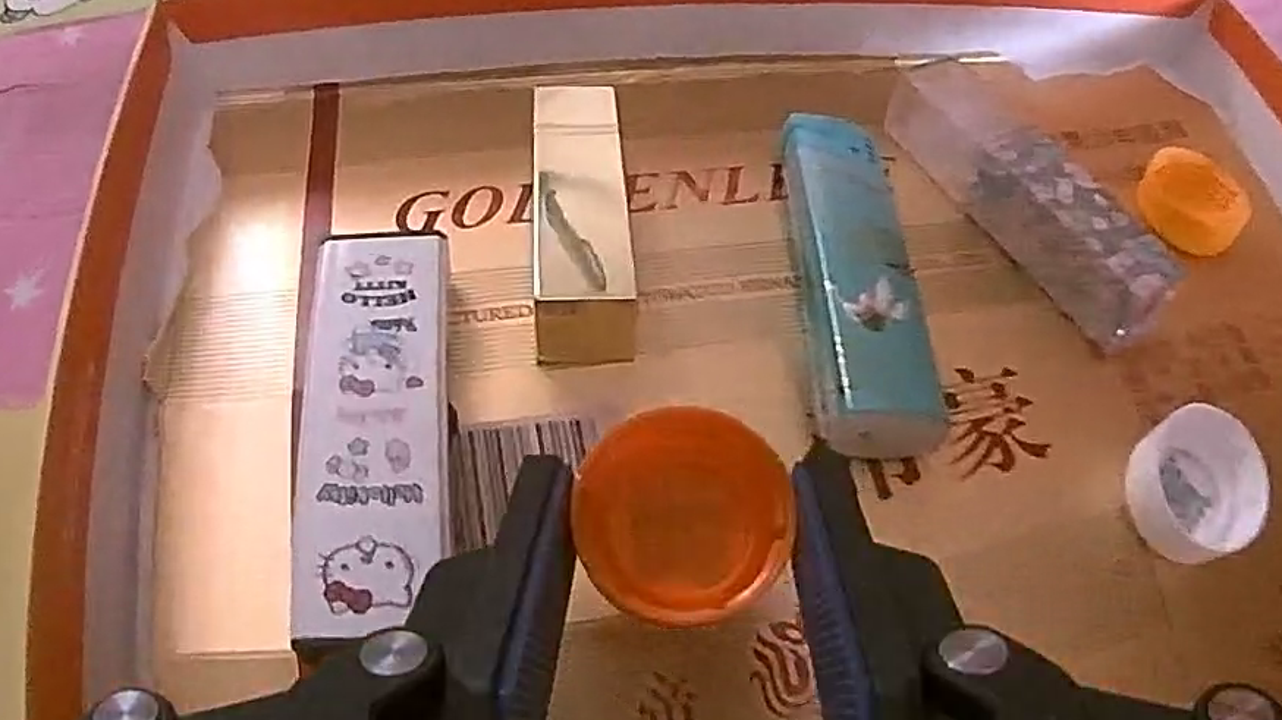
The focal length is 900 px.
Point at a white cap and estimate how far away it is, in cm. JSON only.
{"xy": [1196, 477], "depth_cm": 15.4}
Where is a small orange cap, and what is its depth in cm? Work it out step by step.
Location: (682, 503)
Endpoints: (682, 406), (682, 625)
Apparent size = 625 - 406 = 219 px
True size: about 3.1 cm
Depth = focal length * true size / apparent size = 900 * 3.1 / 219 = 12.7 cm
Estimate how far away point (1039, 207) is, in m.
0.18
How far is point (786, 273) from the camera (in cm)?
18.5
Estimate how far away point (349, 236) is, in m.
0.16
